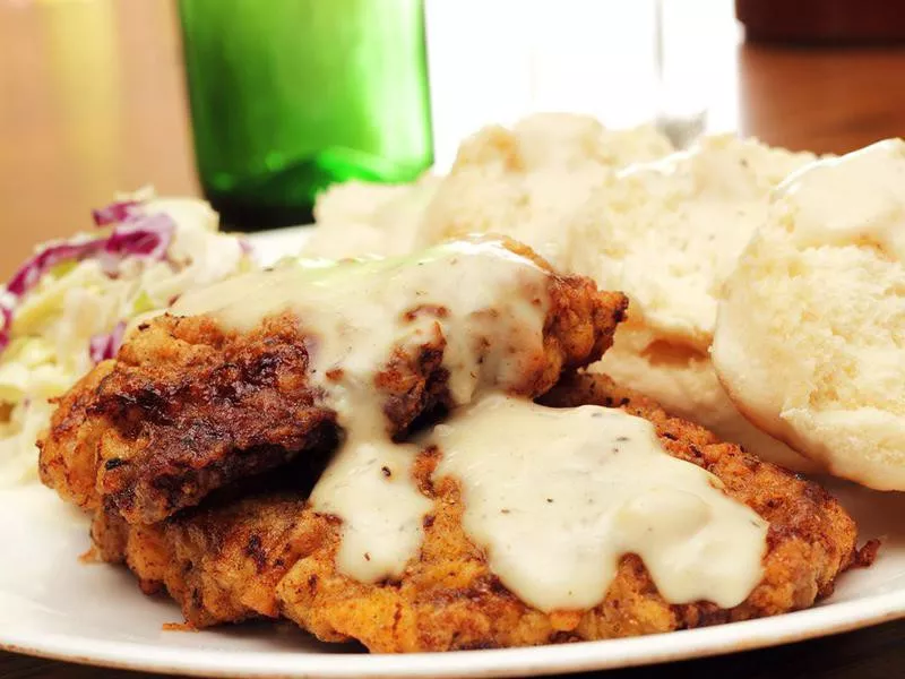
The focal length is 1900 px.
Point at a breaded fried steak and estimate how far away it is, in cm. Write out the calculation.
Pixel: (467, 568)
Edges: (105, 557), (852, 534)
Size in the image = √((852 - 105)² + (557 - 534)²) = 747 px
True size ≈ 14.3 cm
Depth = focal length · true size / size in the image = 1900 · 14.3 / 747 = 36.4 cm
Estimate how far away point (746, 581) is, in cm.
34.8
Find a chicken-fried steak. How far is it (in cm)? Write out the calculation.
Pixel: (279, 387)
Edges: (44, 455), (623, 297)
Size in the image = √((623 - 44)² + (455 - 297)²) = 600 px
True size ≈ 12.2 cm
Depth = focal length · true size / size in the image = 1900 · 12.2 / 600 = 38.6 cm
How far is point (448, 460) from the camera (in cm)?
38.0
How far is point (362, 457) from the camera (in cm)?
37.6
